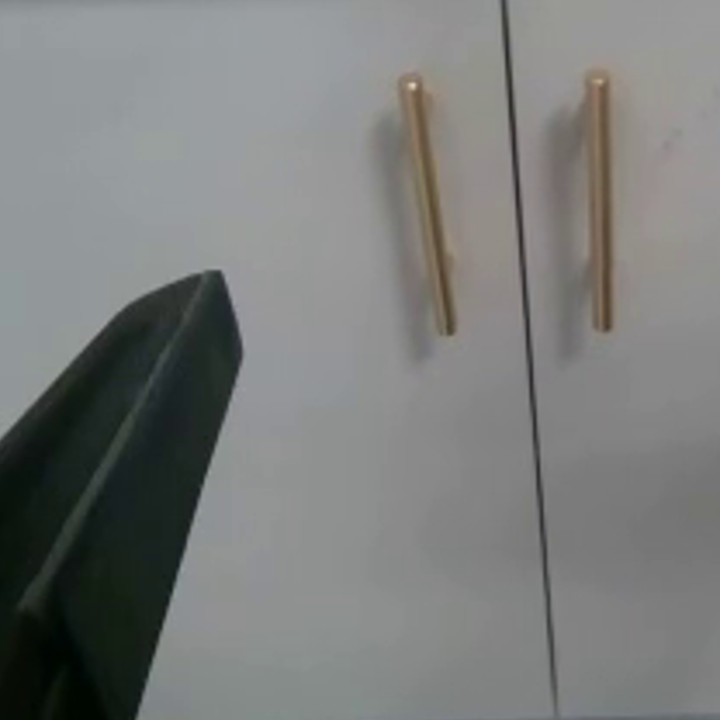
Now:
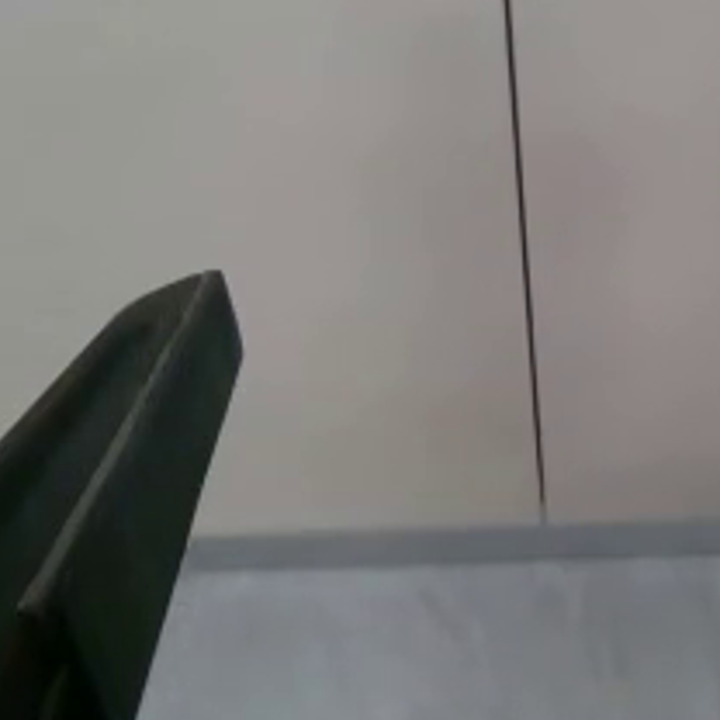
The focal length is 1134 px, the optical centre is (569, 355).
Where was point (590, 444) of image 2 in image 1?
[597, 662]
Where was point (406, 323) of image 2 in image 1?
[443, 583]
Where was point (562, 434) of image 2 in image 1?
[573, 655]
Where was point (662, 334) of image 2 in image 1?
[659, 589]
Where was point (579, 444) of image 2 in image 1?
[588, 662]
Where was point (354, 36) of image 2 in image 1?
[407, 403]
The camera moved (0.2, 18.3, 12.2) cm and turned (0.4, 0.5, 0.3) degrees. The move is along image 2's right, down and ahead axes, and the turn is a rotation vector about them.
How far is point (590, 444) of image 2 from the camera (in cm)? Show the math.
Match in image 1: (597, 662)
Lens distortion: small
Corrected for the turn = (597, 662) rotated by (-0.4, -0.5, -0.3) degrees = (589, 670)
Shift in y = 670 - 444 = 226 px
Pixels from centre = 670 - 355 = 315 px
Depth = (focal length * move down - pixels from centre * move ahead) / shift = (1134 * 18.3 - 315 * 12.2) / 226 = (20752.2 - 3843) / 226 = 16909.2 / 226 = 74.8 cm
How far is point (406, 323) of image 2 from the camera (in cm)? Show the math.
Match in image 1: (443, 583)
Lens distortion: small
Corrected for the turn = (443, 583) rotated by (-0.4, -0.5, -0.3) degrees = (434, 592)
Shift in y = 592 - 323 = 269 px
Pixels from centre = 592 - 355 = 237 px
Depth = (focal length * move down - pixels from centre * move ahead) / shift = (1134 * 18.3 - 237 * 12.2) / 269 = (20752.2 - 2891.4) / 269 = 17860.8 / 269 = 66.4 cm
